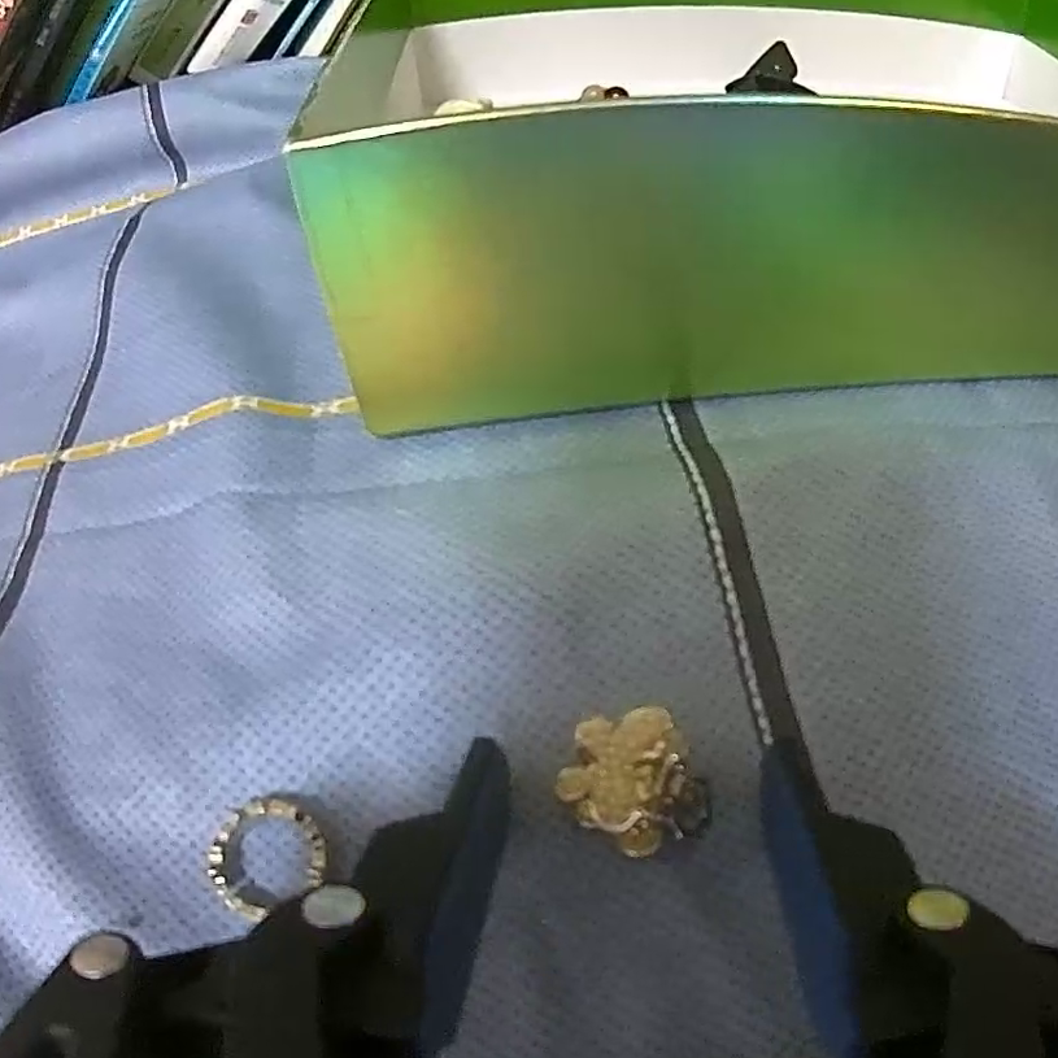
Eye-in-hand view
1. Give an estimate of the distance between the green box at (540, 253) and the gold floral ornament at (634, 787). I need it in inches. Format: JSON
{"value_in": 4}
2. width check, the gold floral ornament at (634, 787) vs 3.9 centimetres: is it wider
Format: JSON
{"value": false}
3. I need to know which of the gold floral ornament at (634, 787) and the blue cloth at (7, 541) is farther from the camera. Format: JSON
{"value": "blue cloth"}
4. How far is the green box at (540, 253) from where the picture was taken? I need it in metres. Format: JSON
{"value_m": 0.14}
